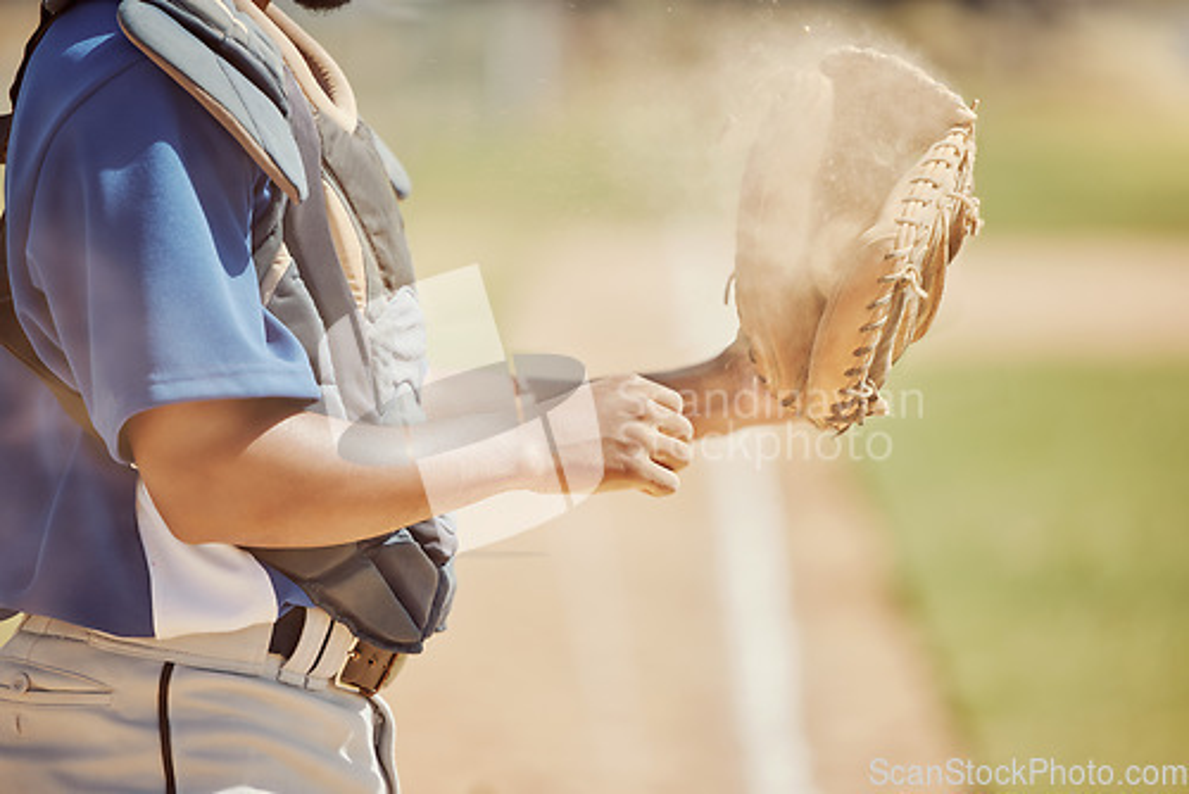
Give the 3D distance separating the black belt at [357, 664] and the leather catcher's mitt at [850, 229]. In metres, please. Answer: 0.6
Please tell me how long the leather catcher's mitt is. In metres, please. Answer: 0.3
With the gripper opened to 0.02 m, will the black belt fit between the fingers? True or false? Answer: False
